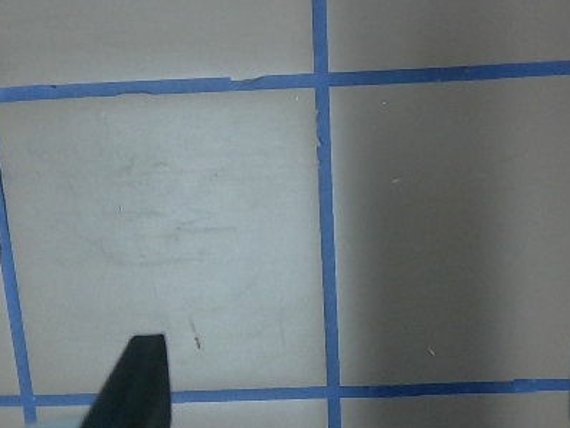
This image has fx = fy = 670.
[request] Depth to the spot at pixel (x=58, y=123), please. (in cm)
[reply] The distance between the lens and the spot at pixel (x=58, y=123) is 48.3 centimeters.
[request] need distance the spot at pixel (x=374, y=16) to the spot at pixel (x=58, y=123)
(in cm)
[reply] The real-world distance between the spot at pixel (x=374, y=16) and the spot at pixel (x=58, y=123) is approximately 23.4 centimeters.
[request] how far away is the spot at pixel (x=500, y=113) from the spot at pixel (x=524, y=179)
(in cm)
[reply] The real-world distance between the spot at pixel (x=524, y=179) and the spot at pixel (x=500, y=113) is approximately 5.1 centimeters.
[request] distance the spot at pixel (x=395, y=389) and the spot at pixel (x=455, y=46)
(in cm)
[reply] The real-world distance between the spot at pixel (x=395, y=389) and the spot at pixel (x=455, y=46) is approximately 25.9 centimeters.
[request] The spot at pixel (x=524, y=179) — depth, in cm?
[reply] The photo places the spot at pixel (x=524, y=179) at a depth of 46.9 centimeters.
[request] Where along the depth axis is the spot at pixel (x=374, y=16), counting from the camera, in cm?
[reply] The distance between the lens and the spot at pixel (x=374, y=16) is 44.8 centimeters.
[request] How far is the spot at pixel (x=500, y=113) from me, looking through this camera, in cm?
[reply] From the look of it, the spot at pixel (x=500, y=113) is 45.8 centimeters from the camera.
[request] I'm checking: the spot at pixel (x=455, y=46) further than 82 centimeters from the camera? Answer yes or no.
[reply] No.
